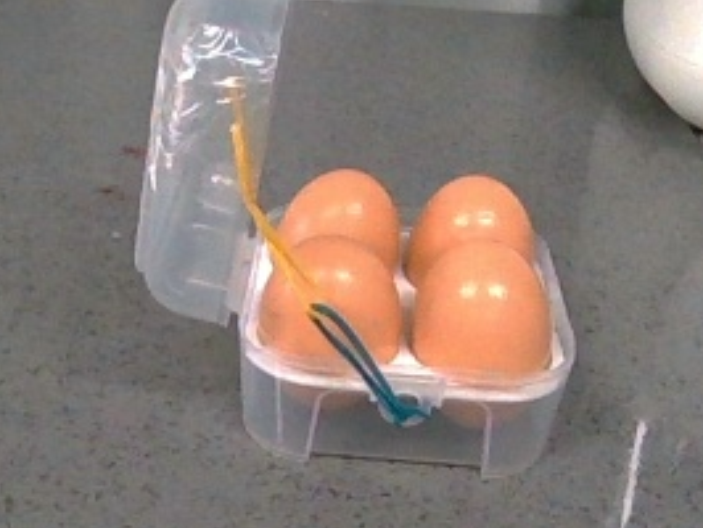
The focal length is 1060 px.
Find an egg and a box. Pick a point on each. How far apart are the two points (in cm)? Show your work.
Egg: at (474, 207), depth ≈ 33.9 cm
Box: at (334, 410), depth ≈ 31.0 cm
Offset in the image plane ≈ 7.8 cm
Depth offset = 33.9 - 31.0 = 2.9 cm
Straight-line distance = sqrt(offset in the image plane^2 + depth offset^2) = sqrt(7.8^2 + 2.9^2) = 8.3 cm
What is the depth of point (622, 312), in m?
0.405
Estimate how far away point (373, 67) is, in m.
0.653
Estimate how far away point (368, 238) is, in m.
0.332
